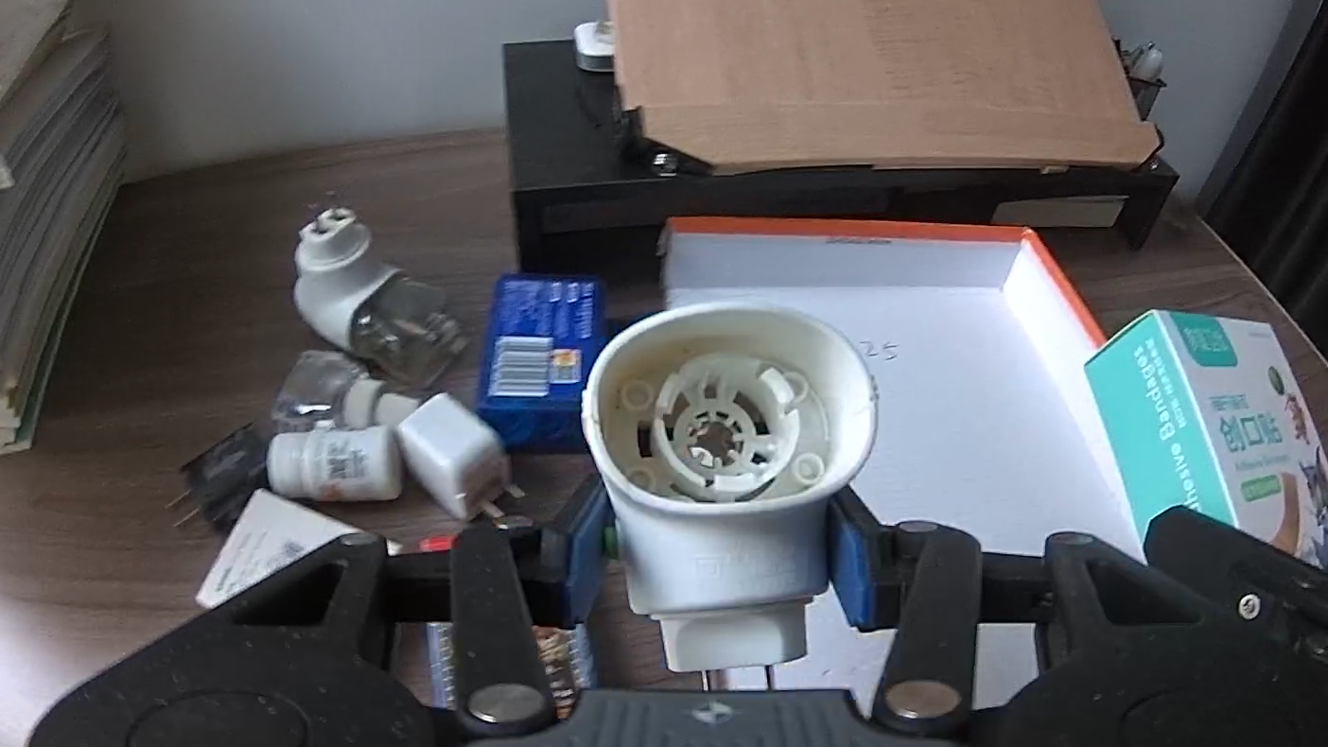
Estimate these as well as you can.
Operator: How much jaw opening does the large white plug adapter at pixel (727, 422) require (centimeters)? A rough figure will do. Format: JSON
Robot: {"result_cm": 4}
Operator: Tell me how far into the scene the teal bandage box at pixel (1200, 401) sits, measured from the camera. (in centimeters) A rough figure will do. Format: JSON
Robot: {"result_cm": 14}
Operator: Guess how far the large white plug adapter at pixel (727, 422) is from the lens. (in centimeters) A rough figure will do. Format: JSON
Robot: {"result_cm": 13}
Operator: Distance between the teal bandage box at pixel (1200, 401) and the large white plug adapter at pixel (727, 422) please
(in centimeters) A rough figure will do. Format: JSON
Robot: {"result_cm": 11}
